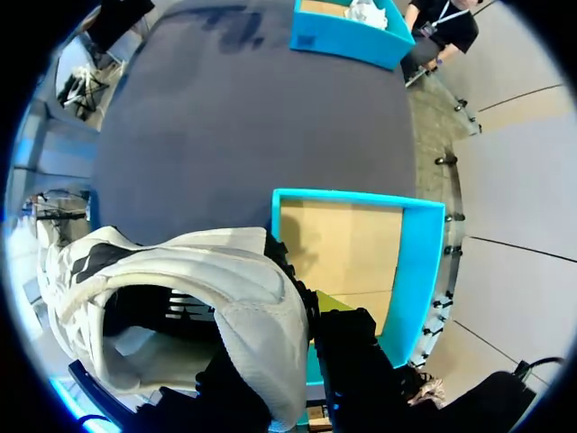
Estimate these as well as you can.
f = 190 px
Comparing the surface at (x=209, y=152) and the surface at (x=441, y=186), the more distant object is the surface at (x=441, y=186).
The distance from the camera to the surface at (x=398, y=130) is 15.6 in.
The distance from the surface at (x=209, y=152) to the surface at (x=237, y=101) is 5.3 in.
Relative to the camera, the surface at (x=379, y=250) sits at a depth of 16.1 in.
